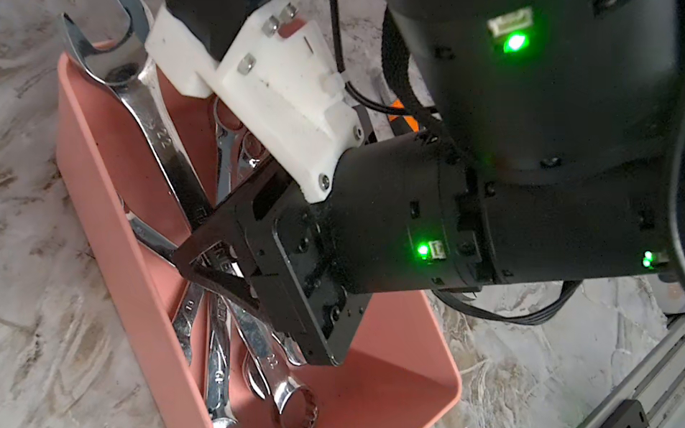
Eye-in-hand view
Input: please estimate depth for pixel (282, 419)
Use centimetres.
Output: Pixel (282, 419) sits 29.7 centimetres from the camera.
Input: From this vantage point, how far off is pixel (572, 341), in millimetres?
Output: Pixel (572, 341) has a depth from the camera of 549 millimetres.
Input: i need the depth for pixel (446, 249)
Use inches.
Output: Pixel (446, 249) sits 6.4 inches from the camera.
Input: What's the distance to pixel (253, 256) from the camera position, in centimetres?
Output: Pixel (253, 256) lies at roughly 17.4 centimetres from the camera.
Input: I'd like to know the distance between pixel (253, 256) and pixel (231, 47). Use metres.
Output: Straight-line distance, pixel (253, 256) to pixel (231, 47): 0.068 metres.
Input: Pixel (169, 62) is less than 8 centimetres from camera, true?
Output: no
